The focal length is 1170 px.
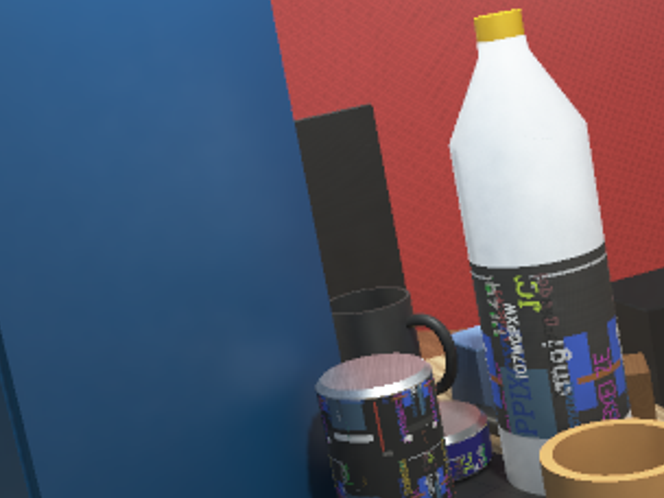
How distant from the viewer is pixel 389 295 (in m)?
0.979

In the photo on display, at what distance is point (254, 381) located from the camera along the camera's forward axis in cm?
70.2

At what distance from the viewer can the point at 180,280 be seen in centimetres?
63.9

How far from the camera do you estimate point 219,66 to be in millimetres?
693

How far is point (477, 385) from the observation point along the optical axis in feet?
3.067

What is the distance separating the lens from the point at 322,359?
0.782m
